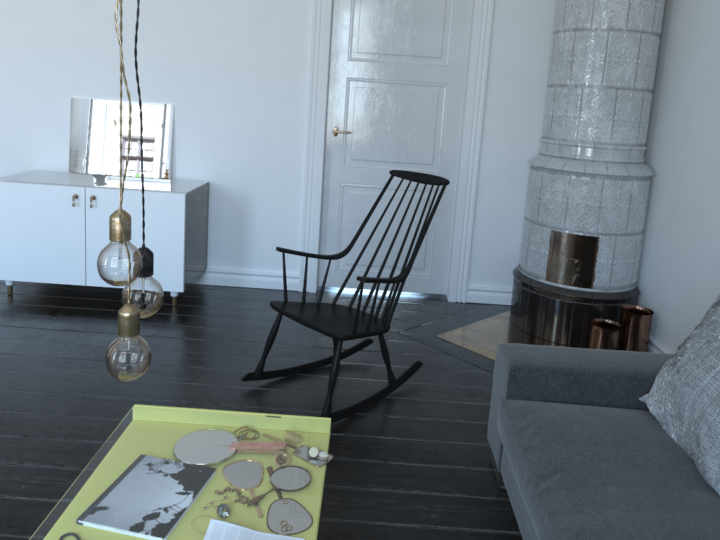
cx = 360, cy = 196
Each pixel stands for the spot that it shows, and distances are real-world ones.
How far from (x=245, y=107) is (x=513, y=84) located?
70.7 inches

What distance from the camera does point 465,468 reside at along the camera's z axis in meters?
2.35

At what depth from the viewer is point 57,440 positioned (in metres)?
2.36

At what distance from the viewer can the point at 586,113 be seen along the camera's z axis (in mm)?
3520

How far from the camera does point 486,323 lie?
3.92 metres

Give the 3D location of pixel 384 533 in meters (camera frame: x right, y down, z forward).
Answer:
(0.08, 1.07, 1.97)

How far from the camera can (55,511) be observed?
7.61 metres

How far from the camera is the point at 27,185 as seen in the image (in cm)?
370

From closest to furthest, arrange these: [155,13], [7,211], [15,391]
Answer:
1. [15,391]
2. [7,211]
3. [155,13]

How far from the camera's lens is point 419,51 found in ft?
13.6

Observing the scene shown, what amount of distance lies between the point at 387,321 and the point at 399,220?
1.53 metres

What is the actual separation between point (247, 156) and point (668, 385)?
2996 millimetres

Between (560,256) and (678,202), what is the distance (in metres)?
0.70

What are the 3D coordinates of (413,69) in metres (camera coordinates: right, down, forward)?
(0.36, -0.85, 4.15)

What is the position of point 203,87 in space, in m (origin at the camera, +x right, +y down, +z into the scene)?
(-1.05, -0.73, 4.15)

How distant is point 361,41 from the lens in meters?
4.13

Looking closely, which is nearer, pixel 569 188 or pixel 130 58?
pixel 569 188

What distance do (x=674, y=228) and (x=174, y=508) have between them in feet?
27.1

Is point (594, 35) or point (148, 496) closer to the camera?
point (594, 35)

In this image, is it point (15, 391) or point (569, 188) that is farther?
point (569, 188)

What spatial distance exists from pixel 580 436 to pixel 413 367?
122cm

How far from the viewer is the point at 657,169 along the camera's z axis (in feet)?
11.9

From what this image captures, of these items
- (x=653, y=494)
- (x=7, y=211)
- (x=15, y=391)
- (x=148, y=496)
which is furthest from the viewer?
(x=148, y=496)
